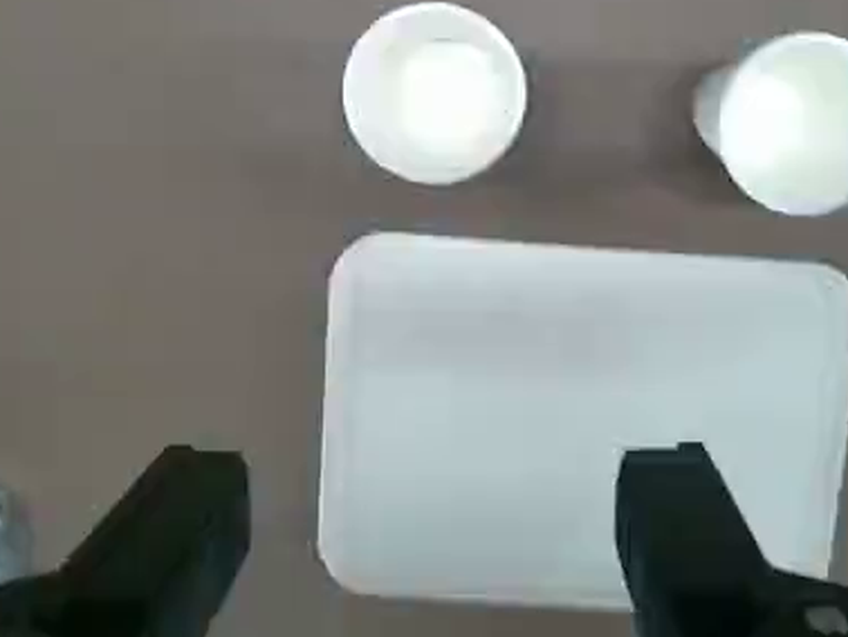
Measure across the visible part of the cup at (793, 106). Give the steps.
Physical span ~ 8.2 cm
Edge pixels: (760, 45), (846, 205)
Apparent span = sqrt((846 - 760)**2 + (205 - 45)**2) = 182 px
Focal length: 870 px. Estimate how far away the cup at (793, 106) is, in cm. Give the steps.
Distance = focal length * physical span / apparent span = 870 * 8.2 / 182 = 39.2 cm
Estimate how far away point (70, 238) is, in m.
0.494
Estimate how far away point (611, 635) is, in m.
0.528
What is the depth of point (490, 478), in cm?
51.0
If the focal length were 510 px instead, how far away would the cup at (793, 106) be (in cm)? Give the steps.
Distance = focal length * physical span / apparent span = 510 * 8.2 / 182 = 23.0 cm
